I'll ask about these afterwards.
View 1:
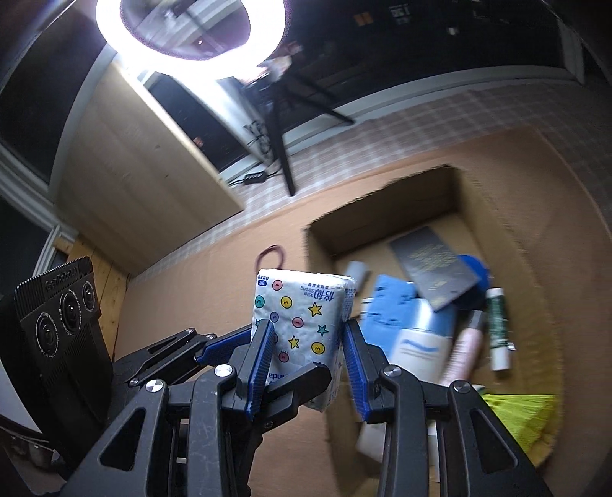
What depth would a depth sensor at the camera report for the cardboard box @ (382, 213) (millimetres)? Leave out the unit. 225
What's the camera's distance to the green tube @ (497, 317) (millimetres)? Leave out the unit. 144
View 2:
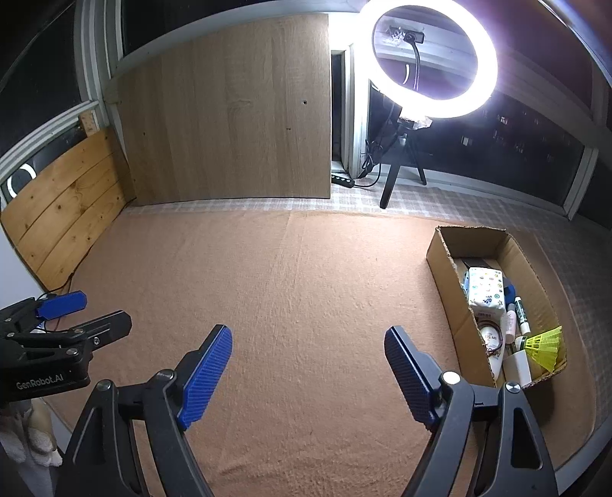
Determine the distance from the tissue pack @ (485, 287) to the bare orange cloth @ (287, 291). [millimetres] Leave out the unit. 276
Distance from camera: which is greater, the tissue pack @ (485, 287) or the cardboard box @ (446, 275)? cardboard box
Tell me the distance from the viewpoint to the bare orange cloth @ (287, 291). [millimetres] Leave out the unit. 332
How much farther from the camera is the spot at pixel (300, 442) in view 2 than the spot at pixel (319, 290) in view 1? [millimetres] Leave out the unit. 78
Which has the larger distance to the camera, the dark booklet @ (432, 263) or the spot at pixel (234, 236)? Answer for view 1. spot at pixel (234, 236)
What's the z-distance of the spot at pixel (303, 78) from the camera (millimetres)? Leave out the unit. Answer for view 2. 341
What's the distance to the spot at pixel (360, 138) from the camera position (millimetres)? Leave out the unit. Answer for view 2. 473
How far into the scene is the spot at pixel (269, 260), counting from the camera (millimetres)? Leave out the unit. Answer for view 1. 333
